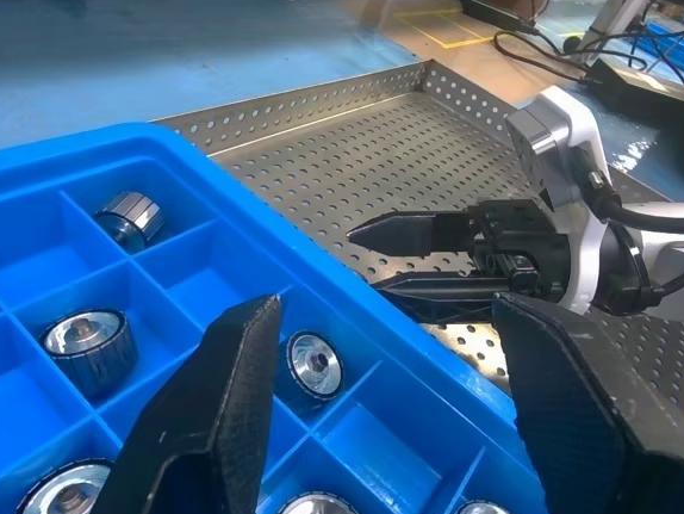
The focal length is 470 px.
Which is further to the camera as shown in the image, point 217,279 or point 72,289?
point 217,279

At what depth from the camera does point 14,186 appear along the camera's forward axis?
216mm

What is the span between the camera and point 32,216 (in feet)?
0.734

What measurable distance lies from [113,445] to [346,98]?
40.9 centimetres

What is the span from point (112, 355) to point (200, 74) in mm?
350

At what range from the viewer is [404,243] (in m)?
0.278

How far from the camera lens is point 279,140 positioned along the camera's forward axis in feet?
1.349

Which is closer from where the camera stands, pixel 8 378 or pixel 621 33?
pixel 8 378

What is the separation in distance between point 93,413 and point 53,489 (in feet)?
0.084

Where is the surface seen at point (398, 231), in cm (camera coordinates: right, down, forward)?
(3.3, -1.4, 27.3)

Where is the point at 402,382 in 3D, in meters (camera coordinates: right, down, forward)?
(0.027, 0.057, 0.212)

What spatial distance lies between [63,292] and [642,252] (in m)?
0.269

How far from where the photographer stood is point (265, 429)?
0.087m

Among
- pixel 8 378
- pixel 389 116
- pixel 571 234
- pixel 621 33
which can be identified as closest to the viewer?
pixel 8 378

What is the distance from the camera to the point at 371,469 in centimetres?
20.8

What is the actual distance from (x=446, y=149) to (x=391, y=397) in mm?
338

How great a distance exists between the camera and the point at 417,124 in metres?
0.524

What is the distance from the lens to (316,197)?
366 millimetres

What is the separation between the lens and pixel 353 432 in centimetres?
21.8

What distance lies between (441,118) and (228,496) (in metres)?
0.540

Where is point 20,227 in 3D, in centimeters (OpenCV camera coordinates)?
(-15.4, -1.4, 22.1)

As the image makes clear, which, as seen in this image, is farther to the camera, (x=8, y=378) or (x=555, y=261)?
(x=555, y=261)

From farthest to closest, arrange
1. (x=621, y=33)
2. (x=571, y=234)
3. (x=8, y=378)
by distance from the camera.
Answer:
(x=621, y=33) → (x=571, y=234) → (x=8, y=378)
